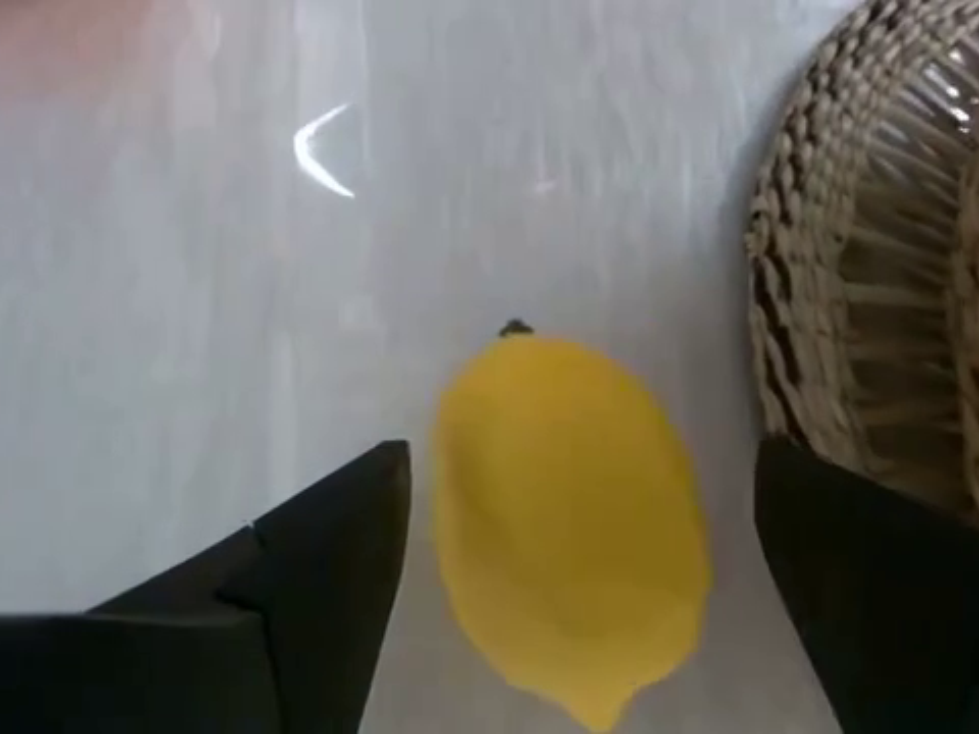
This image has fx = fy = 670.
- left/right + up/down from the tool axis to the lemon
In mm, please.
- Left by 5 mm, down by 6 mm.
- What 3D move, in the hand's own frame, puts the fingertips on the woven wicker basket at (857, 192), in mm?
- Right by 80 mm, up by 35 mm, forward by 95 mm.
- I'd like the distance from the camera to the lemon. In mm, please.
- Roughly 108 mm.
